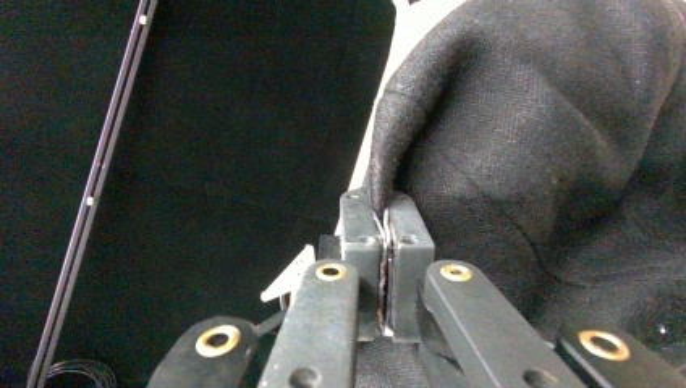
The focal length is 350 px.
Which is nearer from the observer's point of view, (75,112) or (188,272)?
(75,112)

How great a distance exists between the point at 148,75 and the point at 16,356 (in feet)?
2.98

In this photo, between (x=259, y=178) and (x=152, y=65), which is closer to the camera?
(x=152, y=65)

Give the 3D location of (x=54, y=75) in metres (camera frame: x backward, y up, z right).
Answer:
(-0.897, 0.305, -0.741)

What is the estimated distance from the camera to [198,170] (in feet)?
3.70

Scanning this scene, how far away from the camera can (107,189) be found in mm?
1023

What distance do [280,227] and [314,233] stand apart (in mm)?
143

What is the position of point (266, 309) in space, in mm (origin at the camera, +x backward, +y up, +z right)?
(-1375, -454, -298)

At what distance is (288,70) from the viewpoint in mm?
1172

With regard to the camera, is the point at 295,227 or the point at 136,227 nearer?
the point at 136,227

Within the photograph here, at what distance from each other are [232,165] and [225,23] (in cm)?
43.6

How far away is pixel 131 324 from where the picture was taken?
1.16m

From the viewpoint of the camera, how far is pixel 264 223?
4.186 feet

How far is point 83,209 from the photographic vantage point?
3.198 feet

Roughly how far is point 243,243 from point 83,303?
0.51 meters

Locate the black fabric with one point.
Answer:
(525, 146)

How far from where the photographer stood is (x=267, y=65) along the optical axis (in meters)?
1.14

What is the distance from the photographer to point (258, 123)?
1.17 m
